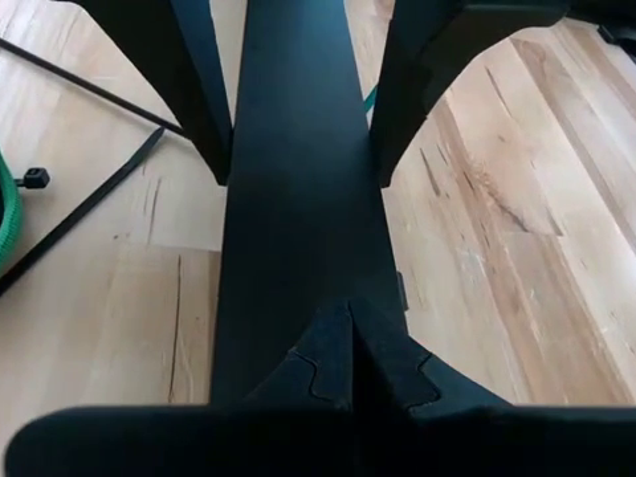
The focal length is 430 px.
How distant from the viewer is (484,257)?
214mm

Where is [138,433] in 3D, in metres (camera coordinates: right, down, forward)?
(-0.015, 0.016, 0.035)

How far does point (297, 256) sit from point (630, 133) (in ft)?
1.09

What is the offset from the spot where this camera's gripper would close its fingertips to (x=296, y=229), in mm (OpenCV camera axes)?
(-16, -23, 19)

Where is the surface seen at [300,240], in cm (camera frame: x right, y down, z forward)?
(-0.5, 0.1, 12.6)

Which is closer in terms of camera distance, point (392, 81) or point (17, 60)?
point (392, 81)

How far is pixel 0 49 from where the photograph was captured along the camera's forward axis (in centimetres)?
21.6

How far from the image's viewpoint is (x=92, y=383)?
13.7 cm

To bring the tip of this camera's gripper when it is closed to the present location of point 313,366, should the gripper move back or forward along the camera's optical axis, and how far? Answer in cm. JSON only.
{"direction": "back", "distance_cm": 4.2}

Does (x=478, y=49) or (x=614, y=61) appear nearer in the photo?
(x=478, y=49)

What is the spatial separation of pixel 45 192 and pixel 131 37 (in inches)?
4.07

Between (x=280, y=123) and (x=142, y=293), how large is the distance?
0.265ft

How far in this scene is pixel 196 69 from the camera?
0.369 feet

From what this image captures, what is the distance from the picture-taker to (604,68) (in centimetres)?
39.5

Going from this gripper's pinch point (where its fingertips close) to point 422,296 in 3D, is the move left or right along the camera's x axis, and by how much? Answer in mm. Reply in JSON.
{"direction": "right", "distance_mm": 37}

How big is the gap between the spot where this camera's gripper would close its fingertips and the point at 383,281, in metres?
0.02

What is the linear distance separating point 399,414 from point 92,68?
0.24 m

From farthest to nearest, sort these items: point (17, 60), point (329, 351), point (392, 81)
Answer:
point (17, 60) > point (392, 81) > point (329, 351)

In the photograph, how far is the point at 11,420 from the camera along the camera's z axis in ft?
0.41

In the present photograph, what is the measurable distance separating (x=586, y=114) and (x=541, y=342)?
0.23 metres

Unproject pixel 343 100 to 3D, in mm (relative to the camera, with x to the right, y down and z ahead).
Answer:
(10, -53, 165)

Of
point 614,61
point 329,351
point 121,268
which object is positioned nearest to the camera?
point 329,351

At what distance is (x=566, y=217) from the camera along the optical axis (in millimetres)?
249

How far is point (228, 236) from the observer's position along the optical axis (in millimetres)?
124

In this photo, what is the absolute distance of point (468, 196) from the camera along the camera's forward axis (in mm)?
238

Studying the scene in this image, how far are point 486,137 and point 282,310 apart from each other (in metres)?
0.22
